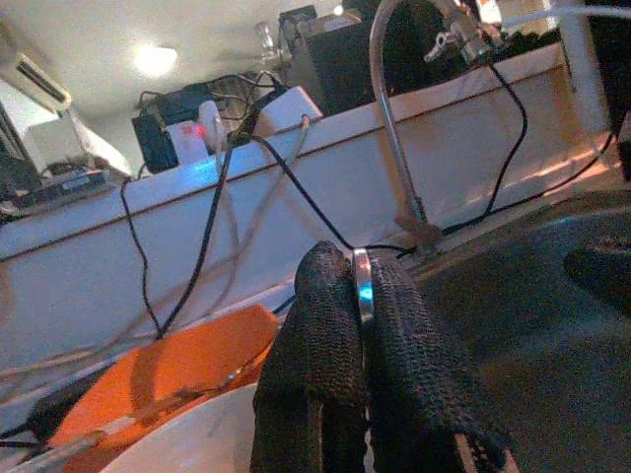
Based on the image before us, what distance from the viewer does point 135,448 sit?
0.200 m

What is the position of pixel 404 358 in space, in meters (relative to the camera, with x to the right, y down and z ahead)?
(0.013, 0.019, 0.062)

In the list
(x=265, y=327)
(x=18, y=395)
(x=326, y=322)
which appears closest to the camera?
(x=326, y=322)

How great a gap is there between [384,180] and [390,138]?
0.063 metres

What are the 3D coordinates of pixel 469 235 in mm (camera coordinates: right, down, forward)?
(231, -4, 604)

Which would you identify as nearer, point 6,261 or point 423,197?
point 6,261

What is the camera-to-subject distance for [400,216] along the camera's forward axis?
1.802ft

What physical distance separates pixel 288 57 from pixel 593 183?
1.884ft

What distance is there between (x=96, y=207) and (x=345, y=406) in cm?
50.0

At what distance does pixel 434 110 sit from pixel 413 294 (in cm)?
58.8

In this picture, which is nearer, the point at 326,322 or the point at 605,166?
the point at 326,322

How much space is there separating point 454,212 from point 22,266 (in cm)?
59.5

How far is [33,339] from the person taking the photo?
467mm

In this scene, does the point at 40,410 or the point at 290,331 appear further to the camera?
the point at 40,410

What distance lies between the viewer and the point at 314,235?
55.3 centimetres

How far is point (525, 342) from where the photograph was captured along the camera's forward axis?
0.551 meters

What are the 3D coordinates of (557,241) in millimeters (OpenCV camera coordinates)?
(332, 5, 547)

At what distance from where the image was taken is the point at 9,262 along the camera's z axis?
1.507ft

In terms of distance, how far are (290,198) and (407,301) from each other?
18.77 inches

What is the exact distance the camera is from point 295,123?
20.50 inches

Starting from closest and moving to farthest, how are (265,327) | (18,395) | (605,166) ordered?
(265,327), (18,395), (605,166)

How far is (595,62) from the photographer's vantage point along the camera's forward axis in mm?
553

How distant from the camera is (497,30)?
385 mm
